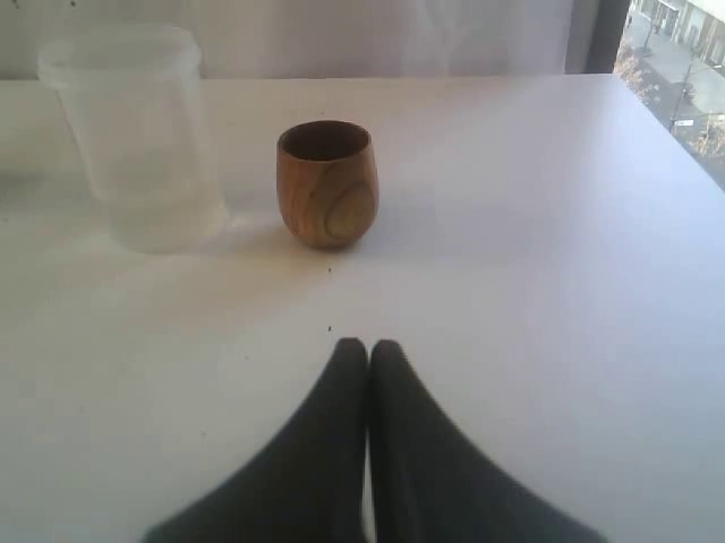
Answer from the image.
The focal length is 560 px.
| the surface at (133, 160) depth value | 40.7 cm |
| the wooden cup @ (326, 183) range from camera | 41.2 cm |
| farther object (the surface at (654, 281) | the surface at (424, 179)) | the surface at (424, 179) |
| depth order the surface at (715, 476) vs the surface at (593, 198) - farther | the surface at (593, 198) |
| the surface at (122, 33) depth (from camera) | 40.1 cm |
